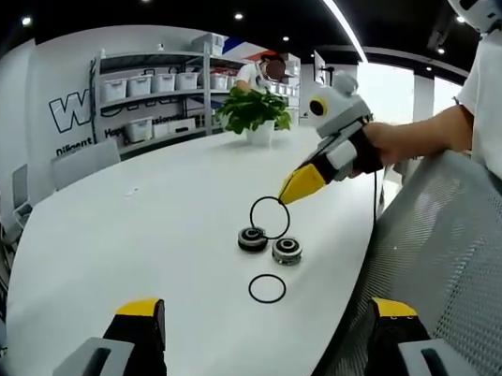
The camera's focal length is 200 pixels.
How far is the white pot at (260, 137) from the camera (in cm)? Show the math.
Physical span ≈ 12.6 cm
Opposite edges: (246, 133), (272, 133)
Span in pixels = 272 - 246 = 26 px
Distance = focal length · physical span / span in pixels = 200 · 12.6 / 26 = 96.9 cm
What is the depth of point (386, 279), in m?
0.21
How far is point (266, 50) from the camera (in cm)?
344.3
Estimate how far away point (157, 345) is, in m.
0.06
